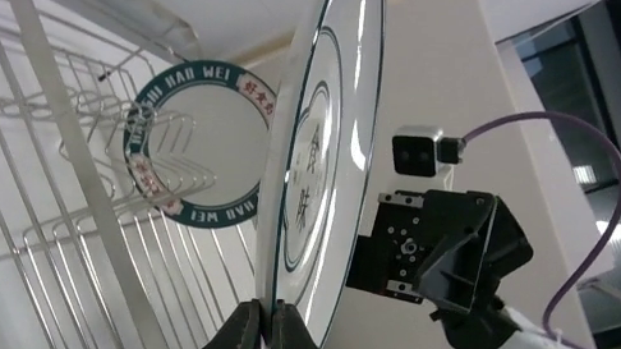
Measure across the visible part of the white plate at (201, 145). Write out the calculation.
Physical span ≈ 17.9 cm
Edge pixels: (182, 223), (209, 60)
Span in pixels = √((209 - 182)² + (223 - 60)²) = 165 px
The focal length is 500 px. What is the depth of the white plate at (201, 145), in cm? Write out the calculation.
Distance = focal length · physical span / span in pixels = 500 · 17.9 / 165 = 54.2 cm
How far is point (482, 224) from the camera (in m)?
0.42
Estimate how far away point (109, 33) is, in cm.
60.7
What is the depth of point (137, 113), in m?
0.53
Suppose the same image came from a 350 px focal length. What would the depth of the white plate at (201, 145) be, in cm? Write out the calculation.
Distance = focal length · physical span / span in pixels = 350 · 17.9 / 165 = 38.0 cm
